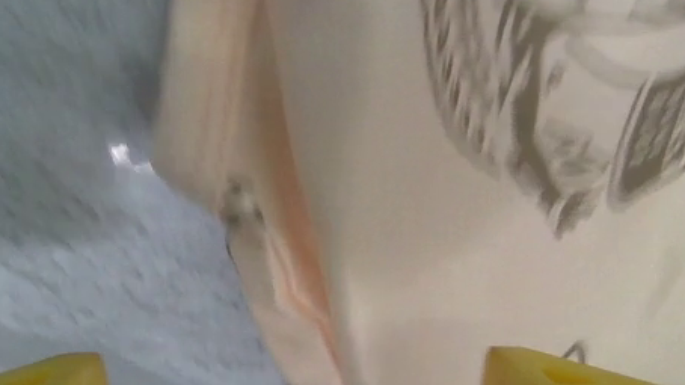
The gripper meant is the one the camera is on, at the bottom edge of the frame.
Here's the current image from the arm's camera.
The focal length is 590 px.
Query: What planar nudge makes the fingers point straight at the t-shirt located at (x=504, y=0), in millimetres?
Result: For a straight-on approach to the t-shirt located at (x=504, y=0), shift the end effector 38 mm to the right and 52 mm up.
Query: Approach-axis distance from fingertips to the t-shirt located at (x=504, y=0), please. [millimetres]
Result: Depth-wise, along the approach, the t-shirt located at (x=504, y=0) lies in front of the fingers by 38 mm.
